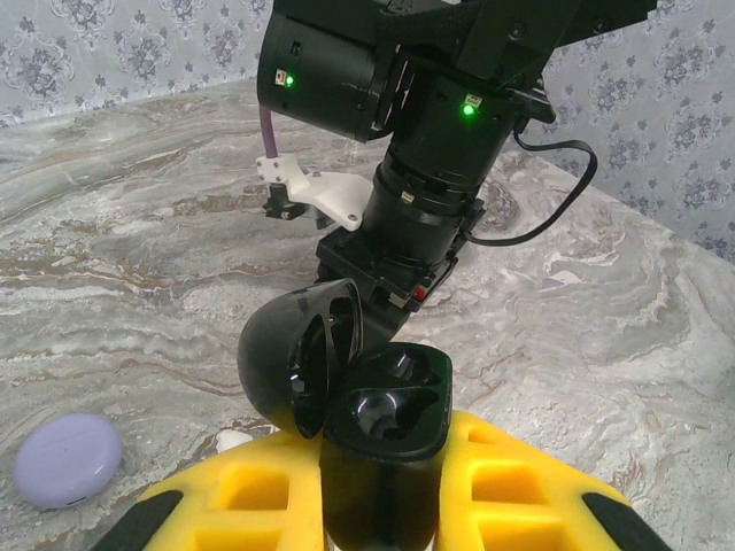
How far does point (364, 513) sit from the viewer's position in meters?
0.07

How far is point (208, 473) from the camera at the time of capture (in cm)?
6.6

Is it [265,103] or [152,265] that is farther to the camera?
[152,265]

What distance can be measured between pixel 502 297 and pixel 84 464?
0.34 m

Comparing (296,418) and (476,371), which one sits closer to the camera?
(296,418)

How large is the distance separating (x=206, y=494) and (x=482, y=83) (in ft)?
0.65

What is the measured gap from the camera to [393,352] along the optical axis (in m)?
0.10

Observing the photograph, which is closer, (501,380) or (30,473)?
(30,473)

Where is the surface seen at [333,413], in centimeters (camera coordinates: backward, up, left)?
(-7.4, -2.2, 0.6)

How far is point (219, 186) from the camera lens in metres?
0.46

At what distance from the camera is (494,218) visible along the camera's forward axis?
521 mm

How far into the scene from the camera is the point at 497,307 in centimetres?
41.9

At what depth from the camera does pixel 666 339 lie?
17.18 inches

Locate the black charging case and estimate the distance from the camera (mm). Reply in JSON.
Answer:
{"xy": [385, 419], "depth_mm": 79}

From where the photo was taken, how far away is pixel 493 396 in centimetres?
34.6

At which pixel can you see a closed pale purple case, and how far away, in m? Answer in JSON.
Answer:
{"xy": [67, 458], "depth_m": 0.236}

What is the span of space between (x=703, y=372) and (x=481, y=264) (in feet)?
0.74

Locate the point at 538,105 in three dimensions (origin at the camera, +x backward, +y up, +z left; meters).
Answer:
(-0.213, 0.082, -0.079)

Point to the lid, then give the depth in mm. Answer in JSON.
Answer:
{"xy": [293, 357], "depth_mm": 68}

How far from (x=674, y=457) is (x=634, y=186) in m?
0.46
